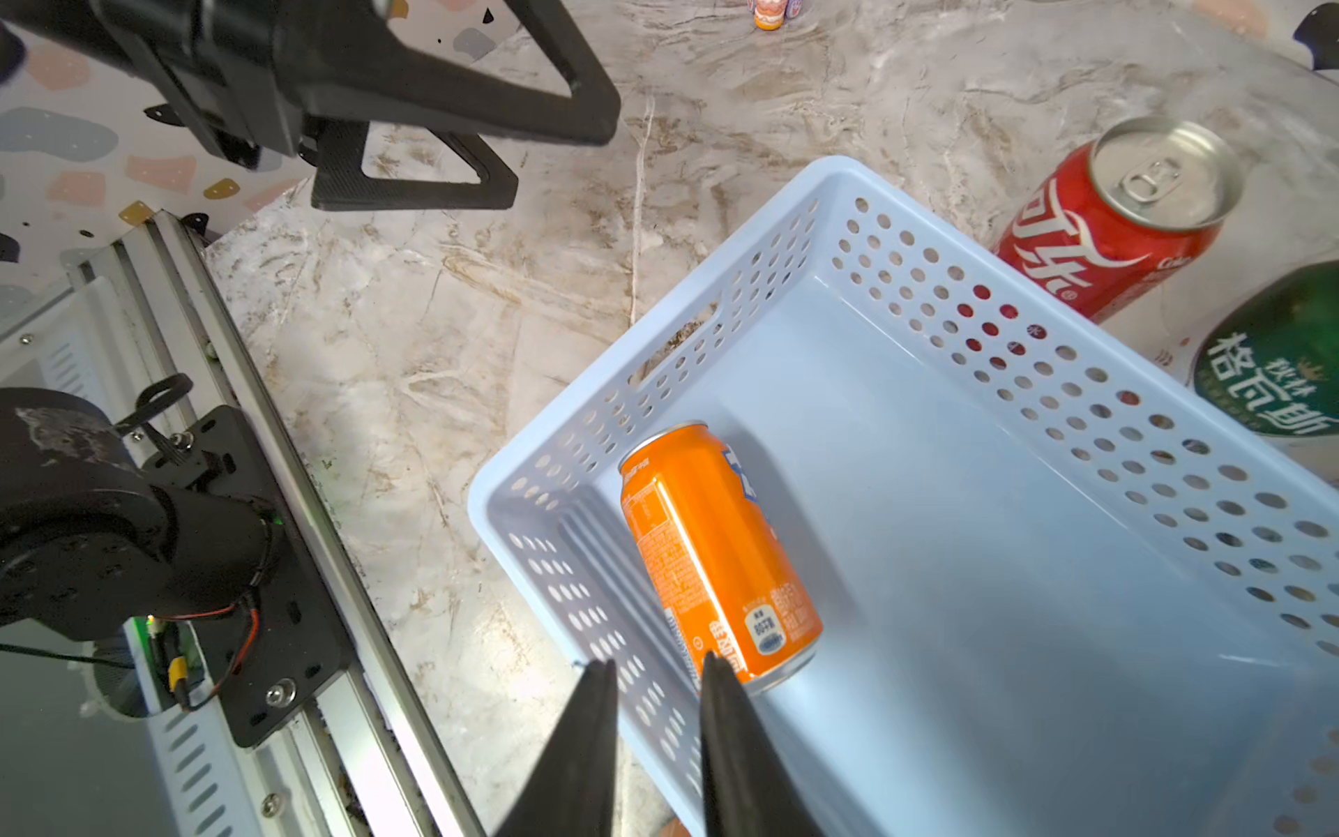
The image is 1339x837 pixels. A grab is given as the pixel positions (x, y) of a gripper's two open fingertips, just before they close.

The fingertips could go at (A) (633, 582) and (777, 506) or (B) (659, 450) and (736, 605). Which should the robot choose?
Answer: A

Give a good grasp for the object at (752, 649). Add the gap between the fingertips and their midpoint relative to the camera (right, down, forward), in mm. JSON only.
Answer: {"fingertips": [[638, 594], [774, 520]], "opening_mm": 76, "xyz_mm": [24, 66, 236]}

